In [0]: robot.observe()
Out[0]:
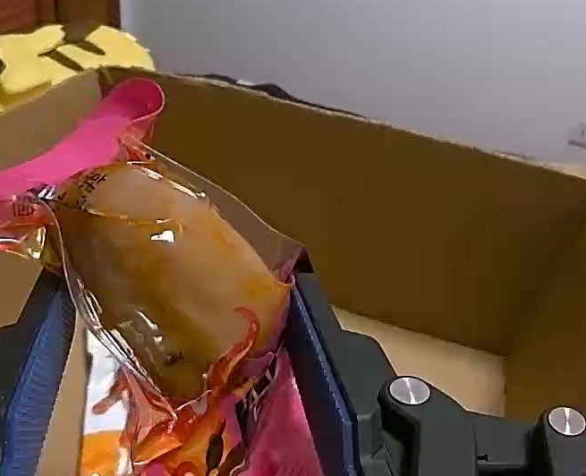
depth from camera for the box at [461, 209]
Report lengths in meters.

0.281 meters

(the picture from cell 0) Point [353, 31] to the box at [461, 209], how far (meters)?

1.662 meters

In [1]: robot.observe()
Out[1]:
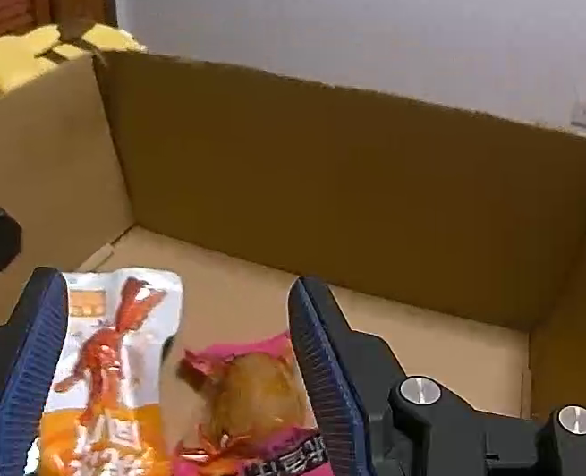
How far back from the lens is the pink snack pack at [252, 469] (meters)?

0.221 meters

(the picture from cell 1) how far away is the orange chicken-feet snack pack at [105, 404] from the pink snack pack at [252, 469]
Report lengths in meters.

0.072 meters

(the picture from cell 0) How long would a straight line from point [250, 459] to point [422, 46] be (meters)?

1.824 meters

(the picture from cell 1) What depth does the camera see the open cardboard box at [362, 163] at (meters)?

0.284 meters

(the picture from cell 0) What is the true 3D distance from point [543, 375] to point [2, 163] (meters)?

0.296 meters

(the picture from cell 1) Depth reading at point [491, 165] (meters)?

0.261 meters

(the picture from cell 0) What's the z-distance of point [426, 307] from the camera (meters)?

0.319 meters

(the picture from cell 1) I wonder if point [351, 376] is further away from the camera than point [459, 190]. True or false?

false

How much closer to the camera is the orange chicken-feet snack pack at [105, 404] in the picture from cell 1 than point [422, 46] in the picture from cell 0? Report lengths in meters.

1.512 meters

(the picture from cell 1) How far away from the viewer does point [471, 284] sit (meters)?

0.301 meters

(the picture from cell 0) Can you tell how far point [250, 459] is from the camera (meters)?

0.113 meters

